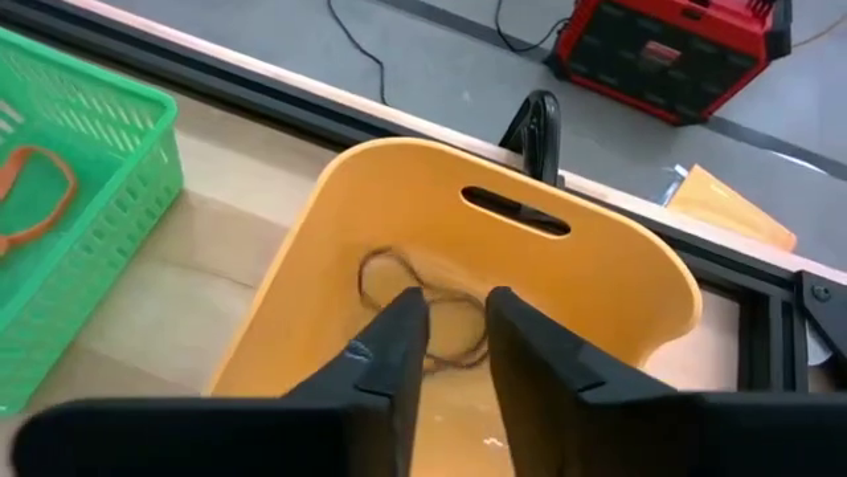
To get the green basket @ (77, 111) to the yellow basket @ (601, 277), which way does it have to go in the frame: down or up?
Down.
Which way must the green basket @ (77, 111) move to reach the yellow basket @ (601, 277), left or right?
Right.
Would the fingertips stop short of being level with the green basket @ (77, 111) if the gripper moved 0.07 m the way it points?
Yes.
